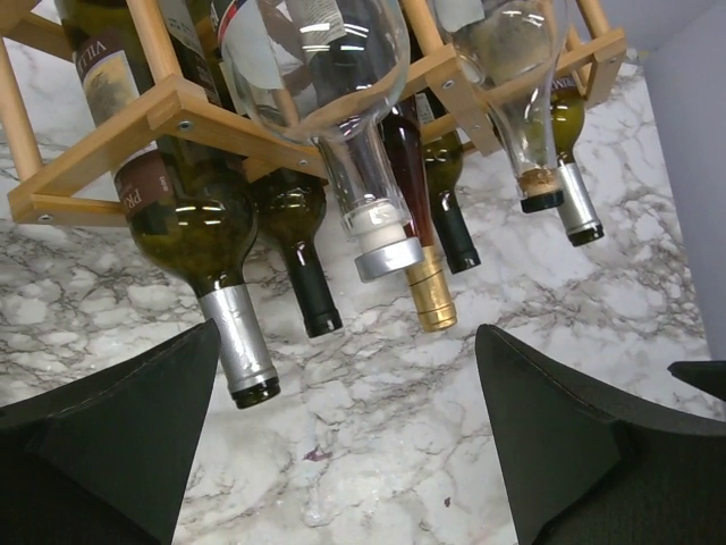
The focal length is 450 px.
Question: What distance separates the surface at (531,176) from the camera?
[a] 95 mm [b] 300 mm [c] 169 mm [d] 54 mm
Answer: b

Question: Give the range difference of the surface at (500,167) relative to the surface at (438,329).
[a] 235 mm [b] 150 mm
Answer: a

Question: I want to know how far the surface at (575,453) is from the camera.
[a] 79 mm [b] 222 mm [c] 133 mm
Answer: a

